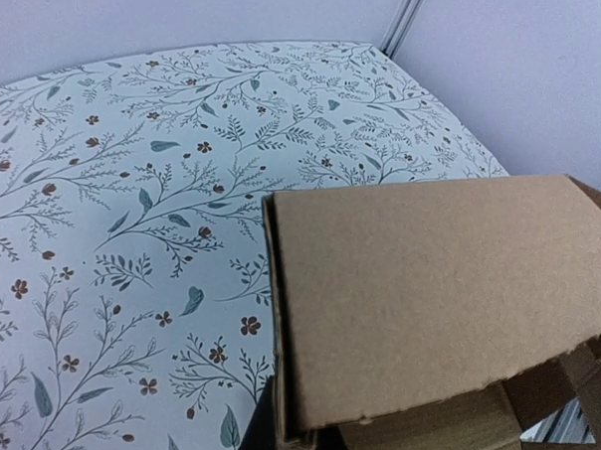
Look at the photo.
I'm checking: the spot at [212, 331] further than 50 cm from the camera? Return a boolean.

False

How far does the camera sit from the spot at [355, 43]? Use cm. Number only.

66.3

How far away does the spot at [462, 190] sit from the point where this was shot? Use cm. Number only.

8.7

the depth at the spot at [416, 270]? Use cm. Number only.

6.4

